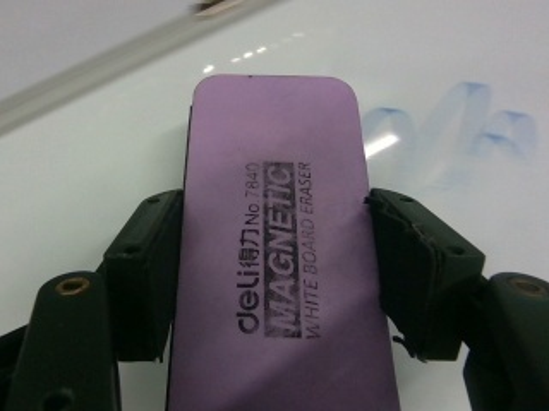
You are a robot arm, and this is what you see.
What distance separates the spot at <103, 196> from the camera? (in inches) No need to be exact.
Approx. 5 inches.
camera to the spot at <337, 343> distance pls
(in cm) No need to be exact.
Approx. 8 centimetres.
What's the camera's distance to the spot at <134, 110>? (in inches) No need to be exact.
Approx. 6 inches.
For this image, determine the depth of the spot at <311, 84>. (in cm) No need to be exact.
Approx. 11 centimetres.
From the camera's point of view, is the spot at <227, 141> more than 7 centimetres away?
Yes.
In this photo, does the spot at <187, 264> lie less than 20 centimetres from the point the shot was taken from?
Yes.
